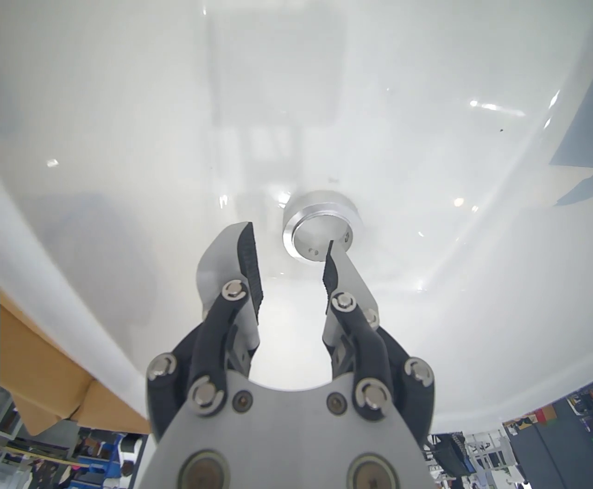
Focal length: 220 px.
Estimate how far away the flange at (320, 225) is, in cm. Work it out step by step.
Actual span ≈ 4.7 cm
Opposite edges: (283, 225), (360, 225)
Span in the image = 360 - 283 = 77 px
Distance from the camera = focal length · actual span / span in the image = 220 · 4.7 / 77 = 13.4 cm
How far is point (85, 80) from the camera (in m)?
0.093
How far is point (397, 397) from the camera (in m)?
0.066
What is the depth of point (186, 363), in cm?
7.2
